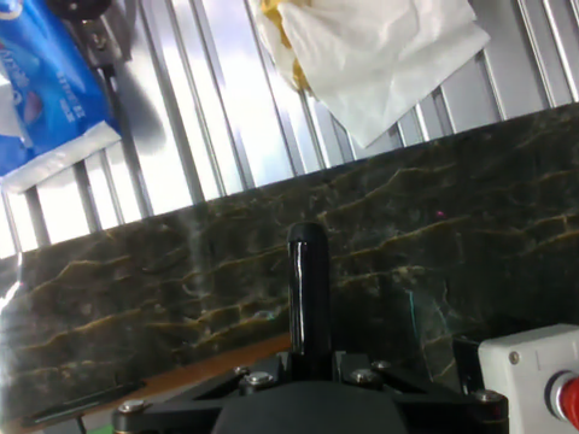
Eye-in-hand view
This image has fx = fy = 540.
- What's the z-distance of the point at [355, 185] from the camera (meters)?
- 0.411 m.
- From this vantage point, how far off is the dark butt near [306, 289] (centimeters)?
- 15.9 cm.
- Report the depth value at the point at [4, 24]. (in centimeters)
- 38.9 cm.
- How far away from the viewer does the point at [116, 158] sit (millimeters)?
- 422 mm.
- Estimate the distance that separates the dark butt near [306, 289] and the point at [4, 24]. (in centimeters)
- 34.3 cm.
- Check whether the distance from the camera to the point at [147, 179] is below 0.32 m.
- No.
